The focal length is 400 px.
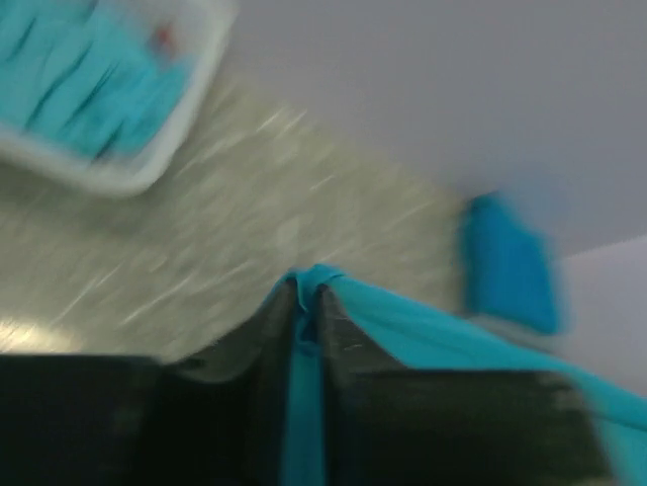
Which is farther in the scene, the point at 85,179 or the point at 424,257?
the point at 424,257

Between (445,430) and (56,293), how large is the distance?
0.406m

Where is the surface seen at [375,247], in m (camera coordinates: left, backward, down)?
(-0.080, -0.590, 0.003)

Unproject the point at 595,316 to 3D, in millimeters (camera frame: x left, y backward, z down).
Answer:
(-545, -779, 141)

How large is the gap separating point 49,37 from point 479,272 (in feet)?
1.995

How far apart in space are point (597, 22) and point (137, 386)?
52.4cm

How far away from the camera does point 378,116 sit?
0.561 metres

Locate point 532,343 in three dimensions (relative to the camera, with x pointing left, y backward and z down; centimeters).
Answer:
(-37.3, -69.6, 17.4)

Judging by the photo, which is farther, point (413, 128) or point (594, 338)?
point (594, 338)

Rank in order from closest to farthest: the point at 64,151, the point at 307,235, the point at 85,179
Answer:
1. the point at 85,179
2. the point at 64,151
3. the point at 307,235

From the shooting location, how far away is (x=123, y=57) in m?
0.399

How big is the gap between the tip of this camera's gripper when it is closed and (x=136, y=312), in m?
0.296

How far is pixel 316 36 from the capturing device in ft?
1.502

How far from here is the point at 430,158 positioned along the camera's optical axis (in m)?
0.627

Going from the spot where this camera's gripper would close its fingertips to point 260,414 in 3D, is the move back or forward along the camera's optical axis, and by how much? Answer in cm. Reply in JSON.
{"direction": "back", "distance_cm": 7.1}

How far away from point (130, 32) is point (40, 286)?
0.283 m

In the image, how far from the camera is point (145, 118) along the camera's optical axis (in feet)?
1.224

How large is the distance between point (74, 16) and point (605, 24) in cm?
53.3

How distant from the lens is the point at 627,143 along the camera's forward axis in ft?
1.761

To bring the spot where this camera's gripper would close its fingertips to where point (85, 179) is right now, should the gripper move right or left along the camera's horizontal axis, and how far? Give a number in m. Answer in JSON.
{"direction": "left", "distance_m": 0.172}

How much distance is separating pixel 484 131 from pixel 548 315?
35.0 centimetres

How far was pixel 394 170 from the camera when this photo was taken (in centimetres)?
66.6

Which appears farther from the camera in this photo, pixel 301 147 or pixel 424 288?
pixel 424 288

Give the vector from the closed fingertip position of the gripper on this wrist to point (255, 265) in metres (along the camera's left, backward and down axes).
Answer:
(0.073, -0.321, 0.006)

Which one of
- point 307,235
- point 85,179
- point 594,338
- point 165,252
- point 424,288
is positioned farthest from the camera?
point 594,338

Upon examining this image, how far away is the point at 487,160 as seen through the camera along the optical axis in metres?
0.614

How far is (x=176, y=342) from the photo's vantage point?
0.395m
